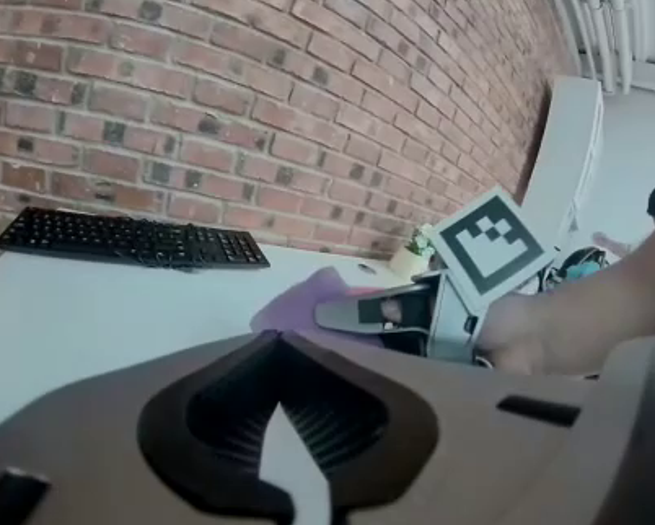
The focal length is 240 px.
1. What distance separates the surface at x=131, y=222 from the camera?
~33.6 cm
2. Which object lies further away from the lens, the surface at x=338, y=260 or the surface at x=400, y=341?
the surface at x=338, y=260
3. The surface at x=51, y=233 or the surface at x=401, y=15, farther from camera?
the surface at x=401, y=15
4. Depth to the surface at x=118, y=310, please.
~22.6 cm
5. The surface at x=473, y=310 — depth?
~14.6 cm
